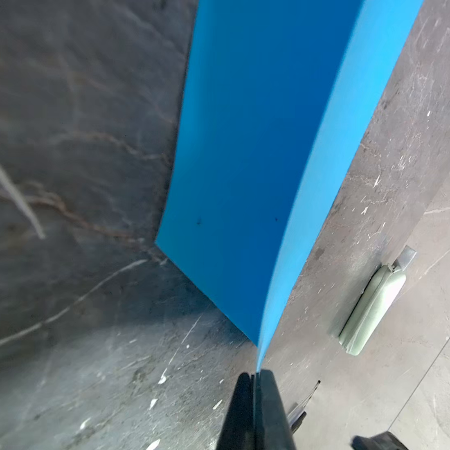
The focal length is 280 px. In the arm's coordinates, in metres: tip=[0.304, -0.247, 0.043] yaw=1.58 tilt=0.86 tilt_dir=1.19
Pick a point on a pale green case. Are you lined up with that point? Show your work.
Pale green case: at (372, 310)
Spot straight below the gripper: (194, 330)
Offset right in the image ≈ 0.305 m
Offset up in the image ≈ -0.315 m (measured in the arm's xy plane; from this camera angle, the point appears above the landing spot)
Image right, in the arm's axes = (cos(yaw), sin(yaw)) = (cos(1.58), sin(1.58)) = (-0.009, 1.000)
Image up, in the arm's axes = (-sin(yaw), cos(yaw)) = (-1.000, -0.009)
Move = offset right × image right + offset up × image up = 0.305 × (-0.009, 1.000) + (-0.315) × (-1.000, -0.009) = (0.312, 0.308) m
Goal = tip + move = (0.304, -0.247) + (0.312, 0.308) = (0.616, 0.061) m
Distance to move = √(0.312² + 0.308²) = 0.438 m
Lined up (within 0.02 m)? 0.438 ≥ 0.02, so no
